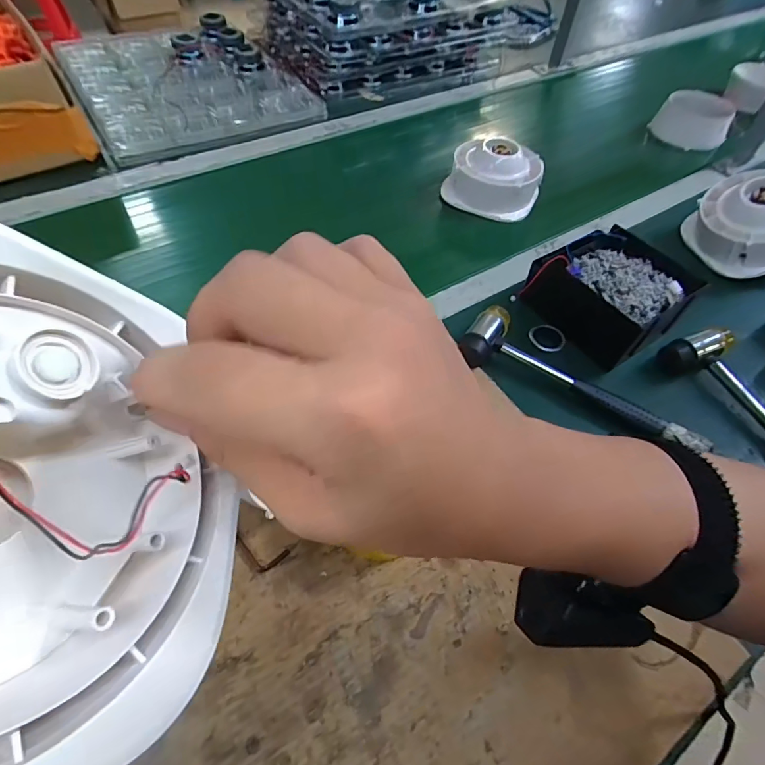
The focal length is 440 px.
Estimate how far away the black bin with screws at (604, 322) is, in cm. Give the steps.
Opposite edges: (547, 254), (654, 341)
Actual size ≈ 15.9 cm
Size in the image = √((654 − 547)² + (341 − 254)²) = 138 px
Distance = focal length × actual size / size in the image = 440 × 15.9 / 138 = 50.7 cm
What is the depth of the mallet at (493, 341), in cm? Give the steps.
Opposite edges: (483, 310), (705, 453)
Actual size ≈ 27.4 cm
Size in the image = √((705 − 483)² + (453 − 310)²) = 264 px
Distance = focal length × actual size / size in the image = 440 × 27.4 / 264 = 45.7 cm
